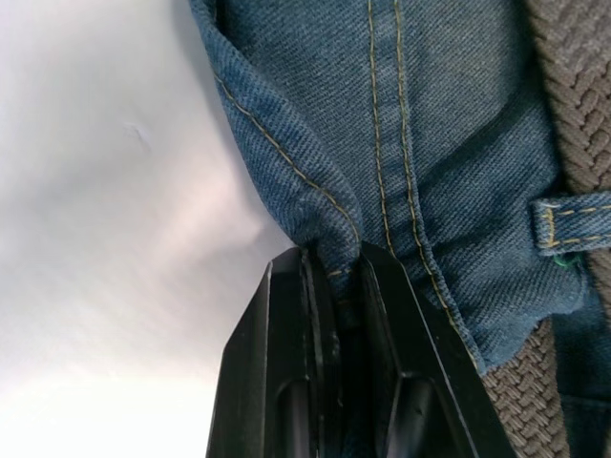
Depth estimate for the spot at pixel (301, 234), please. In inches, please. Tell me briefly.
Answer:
About 3.3 in.
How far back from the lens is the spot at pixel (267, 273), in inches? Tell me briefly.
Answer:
About 2.9 in.
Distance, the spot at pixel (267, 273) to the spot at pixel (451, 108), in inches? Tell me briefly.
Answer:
roughly 2.7 in
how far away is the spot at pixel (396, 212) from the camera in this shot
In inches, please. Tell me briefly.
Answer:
3.8 in, roughly.
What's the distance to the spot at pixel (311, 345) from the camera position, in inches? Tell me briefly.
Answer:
Somewhere near 2.4 in.
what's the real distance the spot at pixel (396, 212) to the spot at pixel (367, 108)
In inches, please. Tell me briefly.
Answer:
Approximately 1.1 in.
